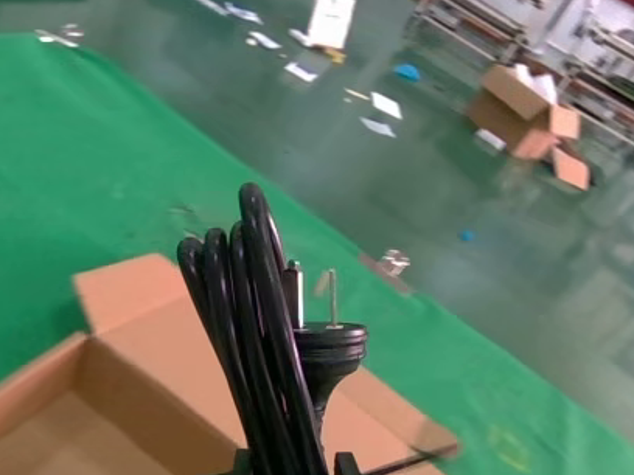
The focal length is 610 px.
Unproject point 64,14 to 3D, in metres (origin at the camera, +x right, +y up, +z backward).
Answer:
(-1.155, 1.023, -2.694)

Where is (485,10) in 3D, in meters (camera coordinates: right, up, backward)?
(1.606, 2.186, -6.011)

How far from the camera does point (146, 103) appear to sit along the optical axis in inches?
30.27

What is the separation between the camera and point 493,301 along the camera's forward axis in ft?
8.626

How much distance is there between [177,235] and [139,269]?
0.378ft

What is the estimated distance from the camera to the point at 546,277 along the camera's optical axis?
10.134 feet

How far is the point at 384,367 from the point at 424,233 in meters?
2.259

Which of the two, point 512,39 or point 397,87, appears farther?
point 512,39

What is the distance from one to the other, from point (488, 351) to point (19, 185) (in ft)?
1.721

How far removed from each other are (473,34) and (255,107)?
393.2cm

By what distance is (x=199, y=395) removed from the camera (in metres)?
0.395

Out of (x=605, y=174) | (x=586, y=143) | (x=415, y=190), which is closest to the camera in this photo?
(x=415, y=190)

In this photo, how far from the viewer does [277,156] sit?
2.658 meters

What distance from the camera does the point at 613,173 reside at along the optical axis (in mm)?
5253

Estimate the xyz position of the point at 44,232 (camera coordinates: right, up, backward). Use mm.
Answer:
(-233, 5, -502)

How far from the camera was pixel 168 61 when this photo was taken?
2.859 meters

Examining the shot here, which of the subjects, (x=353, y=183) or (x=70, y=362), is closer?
(x=70, y=362)

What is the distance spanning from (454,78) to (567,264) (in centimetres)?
242.0

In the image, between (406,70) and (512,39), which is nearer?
(406,70)

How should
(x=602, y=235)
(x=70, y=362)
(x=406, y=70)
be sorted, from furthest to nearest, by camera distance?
(x=406, y=70), (x=602, y=235), (x=70, y=362)

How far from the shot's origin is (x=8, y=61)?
2.253 ft

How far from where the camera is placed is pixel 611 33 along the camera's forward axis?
584.8cm

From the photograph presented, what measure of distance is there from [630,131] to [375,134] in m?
3.820
